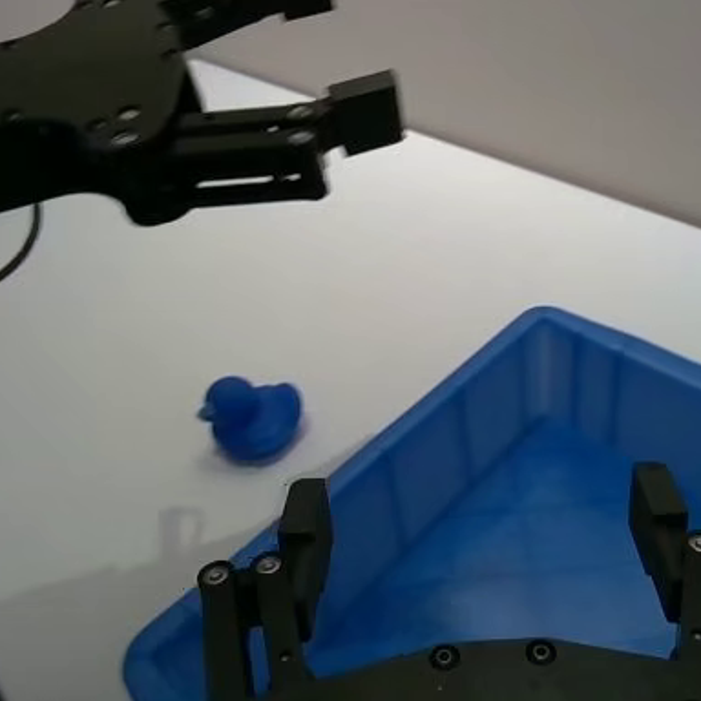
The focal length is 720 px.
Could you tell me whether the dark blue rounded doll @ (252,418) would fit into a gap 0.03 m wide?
no
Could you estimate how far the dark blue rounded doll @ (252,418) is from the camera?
roughly 38.2 cm
